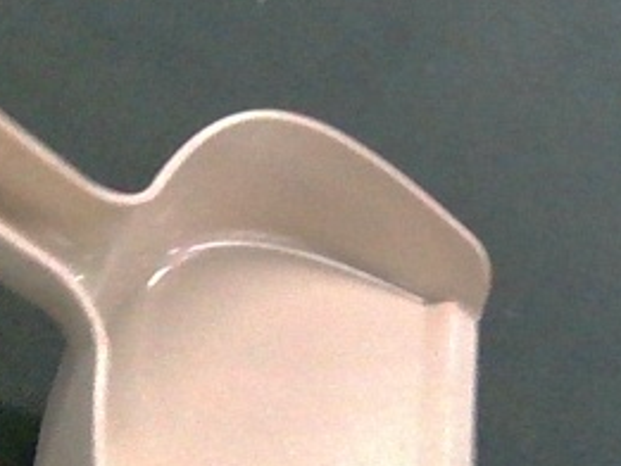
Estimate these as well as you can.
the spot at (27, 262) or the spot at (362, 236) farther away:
The spot at (362, 236)
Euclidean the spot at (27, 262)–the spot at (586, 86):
50cm
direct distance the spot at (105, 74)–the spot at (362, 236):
12cm
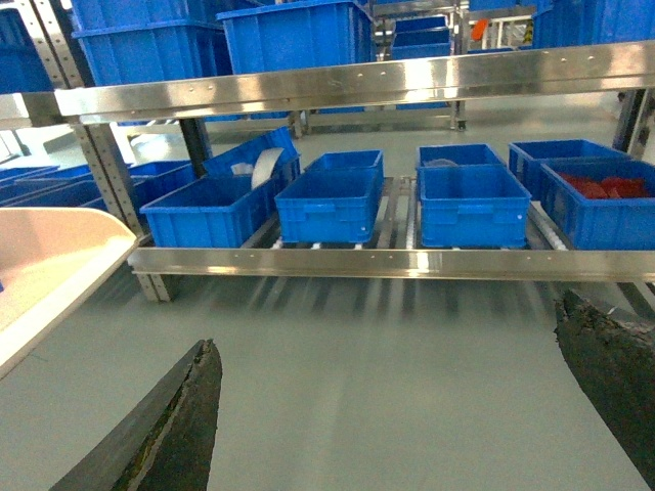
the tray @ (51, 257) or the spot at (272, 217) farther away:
The spot at (272, 217)
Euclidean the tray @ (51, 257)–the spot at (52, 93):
131cm
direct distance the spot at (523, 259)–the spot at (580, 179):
60cm
